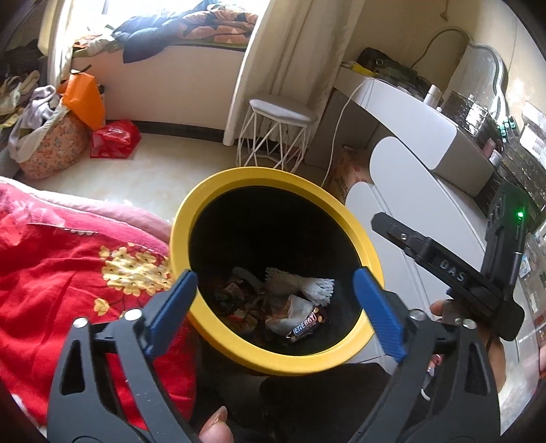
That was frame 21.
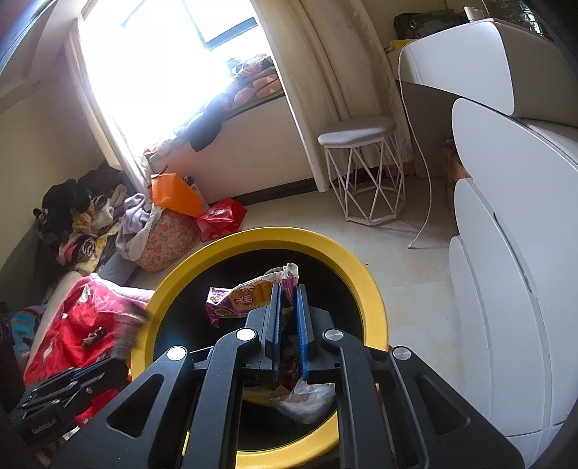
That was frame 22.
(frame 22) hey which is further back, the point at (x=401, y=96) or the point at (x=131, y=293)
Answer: The point at (x=401, y=96) sits farther back.
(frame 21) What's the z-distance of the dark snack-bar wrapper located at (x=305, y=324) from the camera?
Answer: It's about 0.267 meters away.
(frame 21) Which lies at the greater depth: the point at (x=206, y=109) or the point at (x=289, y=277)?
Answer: The point at (x=206, y=109) is the more distant one.
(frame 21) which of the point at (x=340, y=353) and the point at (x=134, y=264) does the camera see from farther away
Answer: It's the point at (x=134, y=264).
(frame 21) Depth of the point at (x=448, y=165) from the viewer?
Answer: Roughly 0.369 meters from the viewpoint.
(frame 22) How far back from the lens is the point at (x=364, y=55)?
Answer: Somewhere near 0.715 meters.
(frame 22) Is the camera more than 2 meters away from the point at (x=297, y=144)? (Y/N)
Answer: N.
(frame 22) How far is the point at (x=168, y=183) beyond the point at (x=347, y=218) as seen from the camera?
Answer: It's 0.268 meters farther away.
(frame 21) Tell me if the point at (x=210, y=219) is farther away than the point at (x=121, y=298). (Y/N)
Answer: Y.
